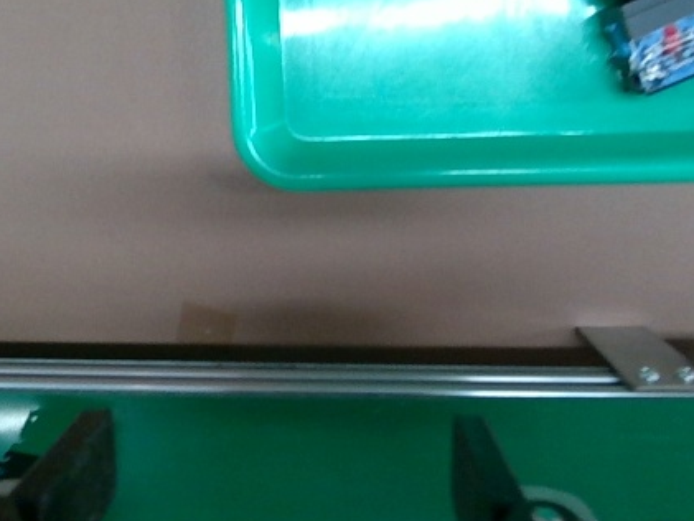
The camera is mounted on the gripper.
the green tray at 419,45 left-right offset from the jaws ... Right 5.4 centimeters
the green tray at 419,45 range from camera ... 29.9 centimeters
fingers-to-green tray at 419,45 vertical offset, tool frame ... Up 11.8 centimeters
